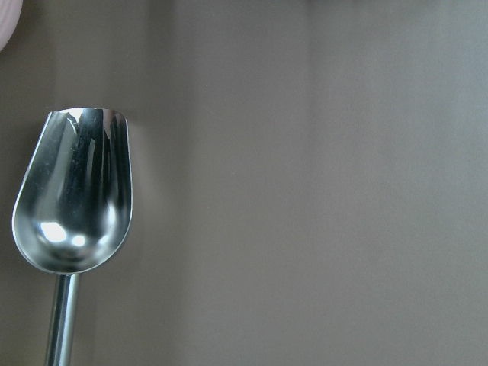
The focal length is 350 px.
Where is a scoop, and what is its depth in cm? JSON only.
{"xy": [72, 198], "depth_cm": 30.4}
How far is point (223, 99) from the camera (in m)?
0.333
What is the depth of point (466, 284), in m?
0.335
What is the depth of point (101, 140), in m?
0.316
